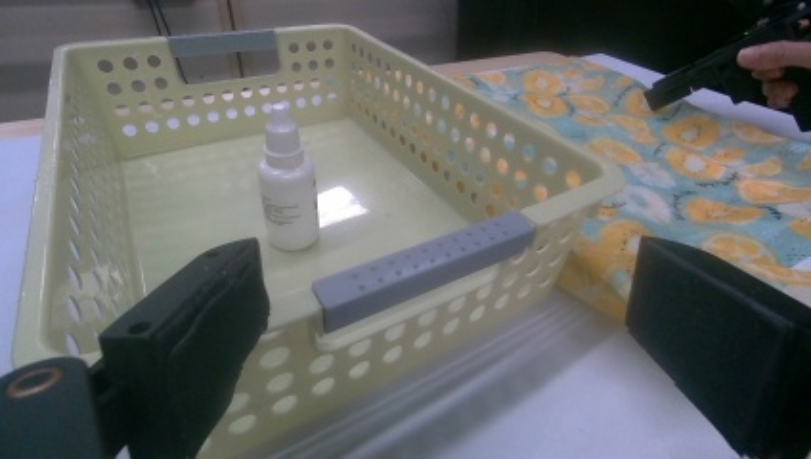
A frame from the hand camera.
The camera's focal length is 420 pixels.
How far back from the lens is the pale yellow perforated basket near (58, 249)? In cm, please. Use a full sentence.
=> The pale yellow perforated basket near (58, 249) appears at a camera distance of 12.9 cm.
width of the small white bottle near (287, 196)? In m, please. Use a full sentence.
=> A gripper closing on the small white bottle near (287, 196) needs an opening of about 0.029 m.
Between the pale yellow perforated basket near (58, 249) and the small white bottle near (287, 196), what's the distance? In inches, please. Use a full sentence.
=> The 3D distance between the pale yellow perforated basket near (58, 249) and the small white bottle near (287, 196) comes to 4.3 in.
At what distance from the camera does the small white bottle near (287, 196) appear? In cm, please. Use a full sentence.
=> Measured from the camera, the small white bottle near (287, 196) is 22.4 cm away.
